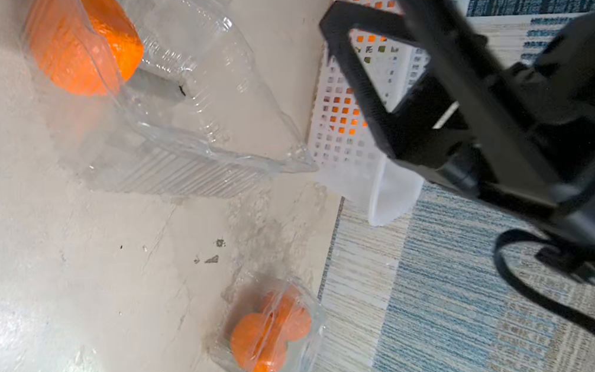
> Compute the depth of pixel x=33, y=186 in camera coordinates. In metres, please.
0.202 m or so.
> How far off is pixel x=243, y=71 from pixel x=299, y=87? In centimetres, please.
~12.1 cm
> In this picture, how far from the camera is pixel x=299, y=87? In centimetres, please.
Approximately 48.6 cm.
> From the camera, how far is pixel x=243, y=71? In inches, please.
Roughly 14.8 in.
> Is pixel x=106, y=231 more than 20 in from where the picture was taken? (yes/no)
No
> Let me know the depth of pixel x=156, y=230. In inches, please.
Somewhere near 12.2 in.
